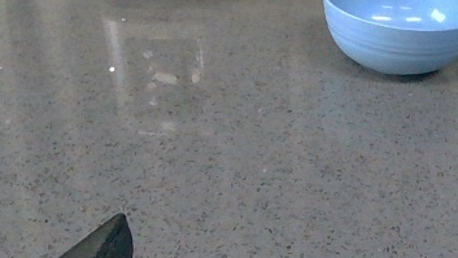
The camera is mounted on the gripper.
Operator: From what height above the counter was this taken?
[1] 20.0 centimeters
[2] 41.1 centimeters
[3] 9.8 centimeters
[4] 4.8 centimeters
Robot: 1
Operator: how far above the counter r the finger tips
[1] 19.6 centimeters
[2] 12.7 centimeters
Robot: 2
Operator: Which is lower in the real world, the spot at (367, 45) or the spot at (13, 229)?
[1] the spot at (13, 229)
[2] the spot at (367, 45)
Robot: 1
